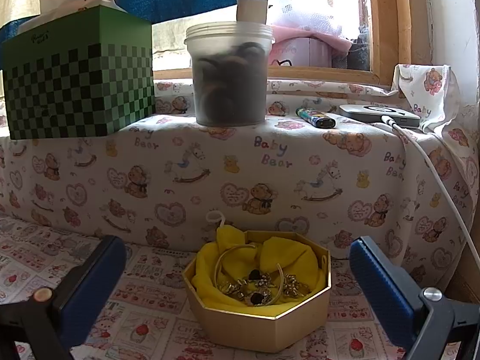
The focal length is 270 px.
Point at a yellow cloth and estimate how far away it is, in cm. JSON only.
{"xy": [296, 258], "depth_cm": 22.4}
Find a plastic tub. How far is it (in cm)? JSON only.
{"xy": [229, 53], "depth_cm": 23.9}
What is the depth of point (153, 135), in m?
0.254
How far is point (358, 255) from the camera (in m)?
0.095
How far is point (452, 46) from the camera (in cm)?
24.4
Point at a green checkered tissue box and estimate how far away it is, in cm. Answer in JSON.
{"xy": [78, 73], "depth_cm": 21.6}
